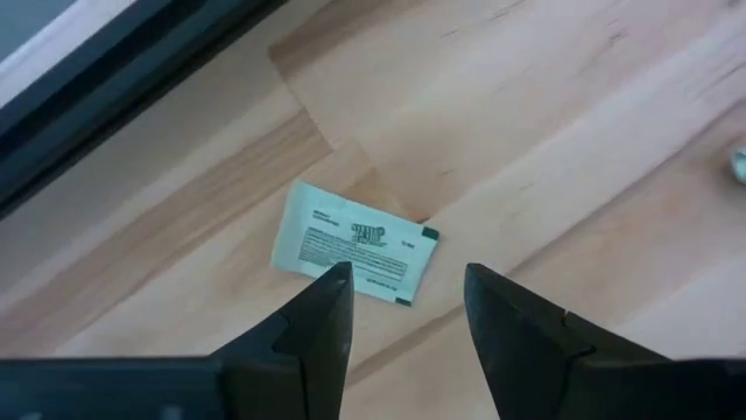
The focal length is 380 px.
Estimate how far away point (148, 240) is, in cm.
15.1
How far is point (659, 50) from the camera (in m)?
0.142
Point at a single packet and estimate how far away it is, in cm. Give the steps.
Position in the image: (354, 245)
Endpoints: (281, 222), (424, 273)
Span in the image = sqrt((424 - 281)^2 + (273 - 222)^2) = 152 px
Real span ≈ 6.1 cm
Distance = focal length * real span / span in the image = 380 * 6.1 / 152 = 15.2 cm
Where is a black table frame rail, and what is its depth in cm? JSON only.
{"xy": [105, 82], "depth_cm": 12.3}
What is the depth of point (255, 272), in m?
0.155
